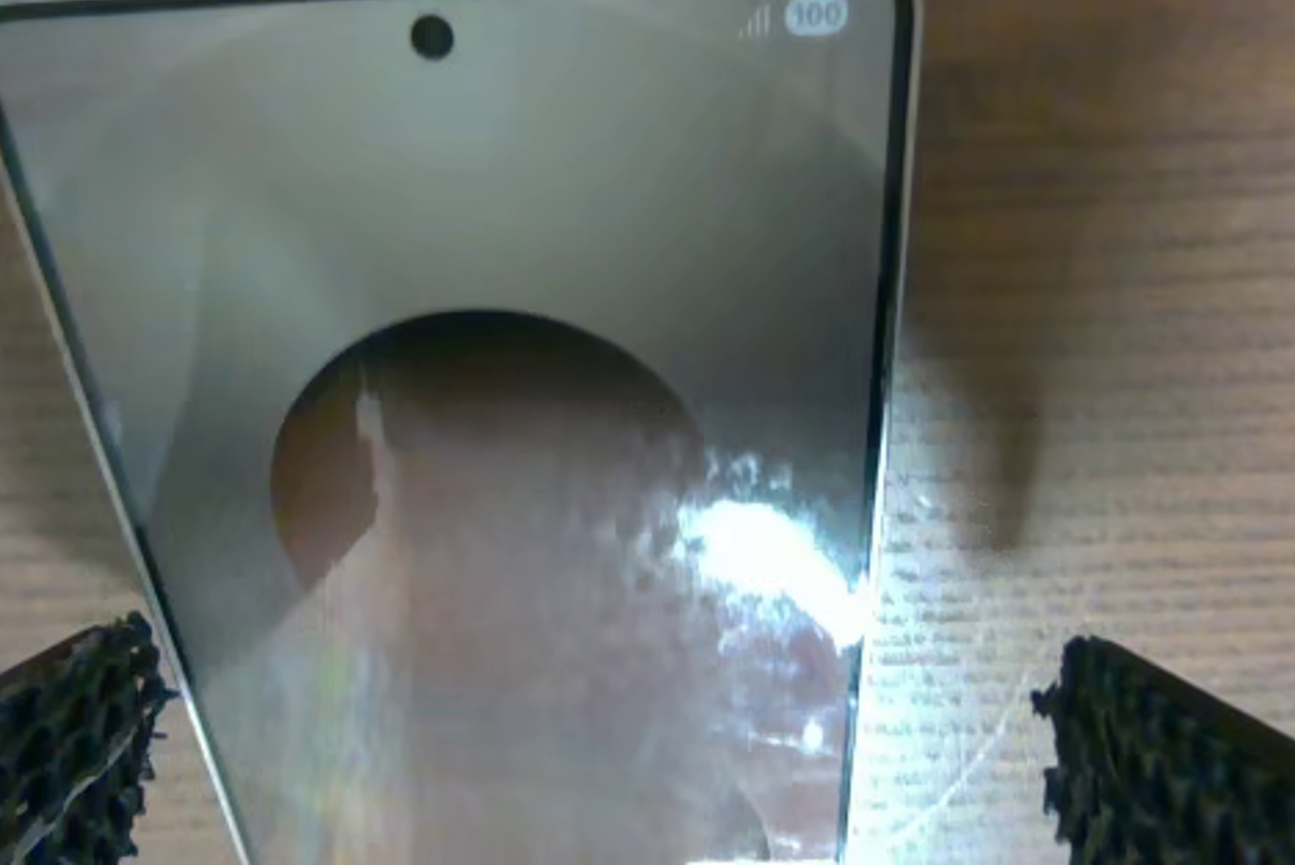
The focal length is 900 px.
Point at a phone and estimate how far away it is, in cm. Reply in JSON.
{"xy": [459, 214], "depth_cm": 8.0}
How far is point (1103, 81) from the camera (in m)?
0.083
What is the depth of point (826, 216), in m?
0.080
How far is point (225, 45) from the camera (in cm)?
7.3
